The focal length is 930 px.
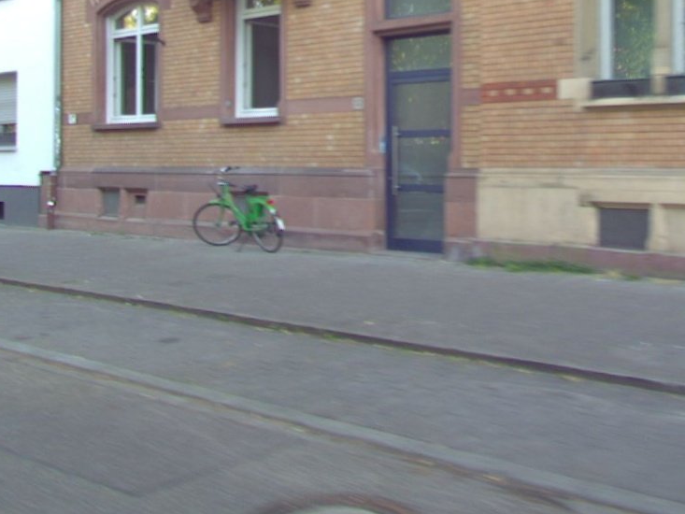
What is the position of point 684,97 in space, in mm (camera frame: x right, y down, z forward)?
(3484, -1573, 9296)

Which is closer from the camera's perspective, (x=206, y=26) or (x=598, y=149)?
(x=598, y=149)

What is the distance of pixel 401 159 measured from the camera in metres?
12.3

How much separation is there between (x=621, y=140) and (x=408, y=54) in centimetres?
369

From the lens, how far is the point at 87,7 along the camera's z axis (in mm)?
16596

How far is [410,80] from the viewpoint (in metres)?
12.0

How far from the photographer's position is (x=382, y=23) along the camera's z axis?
11993 mm

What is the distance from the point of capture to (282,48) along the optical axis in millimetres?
13261

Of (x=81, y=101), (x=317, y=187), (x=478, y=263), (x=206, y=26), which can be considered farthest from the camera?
(x=81, y=101)

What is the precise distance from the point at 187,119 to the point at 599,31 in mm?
7170

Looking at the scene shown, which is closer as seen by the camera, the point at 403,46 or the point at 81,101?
the point at 403,46

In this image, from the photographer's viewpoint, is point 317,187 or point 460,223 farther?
point 317,187

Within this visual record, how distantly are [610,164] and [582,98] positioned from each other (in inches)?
30.8

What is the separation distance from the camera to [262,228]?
12.9m

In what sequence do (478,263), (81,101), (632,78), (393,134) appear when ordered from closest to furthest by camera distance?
(632,78)
(478,263)
(393,134)
(81,101)

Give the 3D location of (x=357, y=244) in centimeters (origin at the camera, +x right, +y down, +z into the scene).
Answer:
(21, -18, 1245)

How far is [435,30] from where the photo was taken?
38.1ft

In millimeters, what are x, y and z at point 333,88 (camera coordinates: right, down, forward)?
(-127, -2262, 12710)

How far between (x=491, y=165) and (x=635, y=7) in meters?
2.44

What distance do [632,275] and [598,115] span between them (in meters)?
1.72

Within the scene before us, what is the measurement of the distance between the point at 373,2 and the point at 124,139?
584cm

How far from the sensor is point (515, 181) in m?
10.8

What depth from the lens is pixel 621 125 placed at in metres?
9.90
